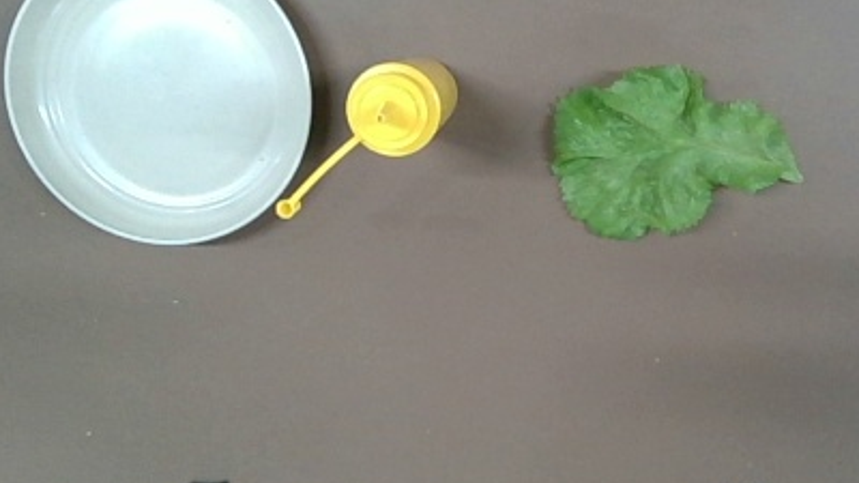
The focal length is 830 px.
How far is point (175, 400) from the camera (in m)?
0.601
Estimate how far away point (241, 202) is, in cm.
55.8
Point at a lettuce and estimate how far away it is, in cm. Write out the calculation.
Pixel: (671, 149)
Opposite edges: (558, 186), (766, 111)
Span in pixels = sqrt((766 - 558)^2 + (186 - 111)^2) = 221 px
True span: about 14.8 cm
Distance from the camera = focal length * true span / span in pixels = 830 * 14.8 / 221 = 55.6 cm
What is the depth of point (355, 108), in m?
0.416
